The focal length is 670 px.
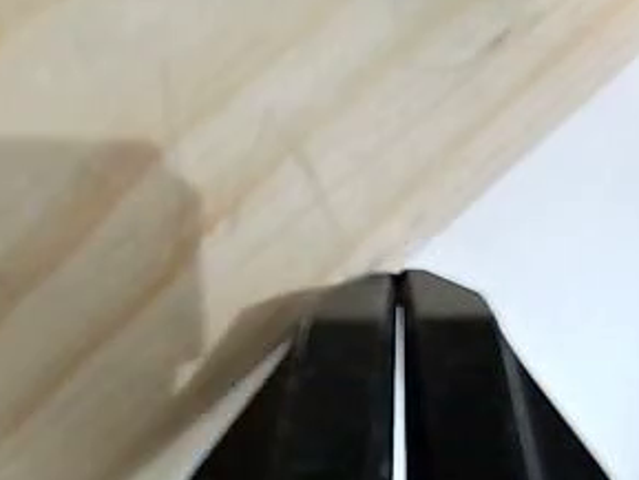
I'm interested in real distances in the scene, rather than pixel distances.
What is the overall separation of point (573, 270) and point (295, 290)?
0.158ft

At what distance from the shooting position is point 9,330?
8.9cm

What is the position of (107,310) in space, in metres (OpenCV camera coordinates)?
(-0.027, 0.009, 0.090)

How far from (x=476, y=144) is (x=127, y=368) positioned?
56 millimetres

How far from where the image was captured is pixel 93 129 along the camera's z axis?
94mm

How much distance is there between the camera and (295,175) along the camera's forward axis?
0.306ft

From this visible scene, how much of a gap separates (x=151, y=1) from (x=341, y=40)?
0.026 metres

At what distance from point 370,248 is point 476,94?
2.8 cm

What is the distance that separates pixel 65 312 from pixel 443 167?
0.054m

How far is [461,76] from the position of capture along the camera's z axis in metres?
0.099

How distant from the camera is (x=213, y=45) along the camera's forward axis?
9.3 centimetres

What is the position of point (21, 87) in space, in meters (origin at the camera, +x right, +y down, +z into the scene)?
(-0.040, -0.020, 0.095)

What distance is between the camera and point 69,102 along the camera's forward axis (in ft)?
0.310

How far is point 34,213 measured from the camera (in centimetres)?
9.2

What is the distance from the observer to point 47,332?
0.089m

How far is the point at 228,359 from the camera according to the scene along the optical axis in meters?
0.090

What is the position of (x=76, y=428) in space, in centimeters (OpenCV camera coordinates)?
(-3.0, 2.3, 8.5)

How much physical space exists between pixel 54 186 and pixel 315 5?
0.140 ft
